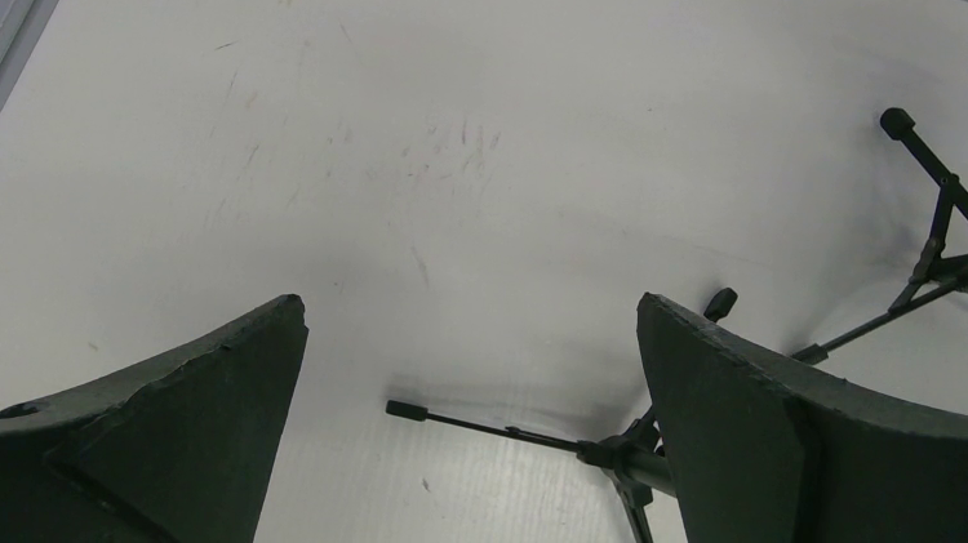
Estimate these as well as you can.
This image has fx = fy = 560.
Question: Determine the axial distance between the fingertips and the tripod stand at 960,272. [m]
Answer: 0.11 m

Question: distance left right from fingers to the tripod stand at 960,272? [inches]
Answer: right 11 in

